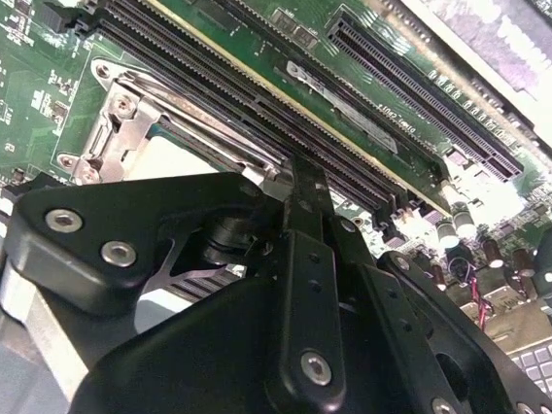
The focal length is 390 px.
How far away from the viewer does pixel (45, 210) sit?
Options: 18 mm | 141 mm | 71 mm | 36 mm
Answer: 71 mm
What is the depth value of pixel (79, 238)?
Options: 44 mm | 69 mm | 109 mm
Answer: 69 mm
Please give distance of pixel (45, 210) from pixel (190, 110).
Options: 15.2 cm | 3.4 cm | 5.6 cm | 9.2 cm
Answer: 9.2 cm
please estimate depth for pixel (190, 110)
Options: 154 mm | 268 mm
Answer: 154 mm
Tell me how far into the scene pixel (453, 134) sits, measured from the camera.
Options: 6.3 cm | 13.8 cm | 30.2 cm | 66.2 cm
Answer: 13.8 cm
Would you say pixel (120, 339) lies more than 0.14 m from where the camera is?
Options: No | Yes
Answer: No
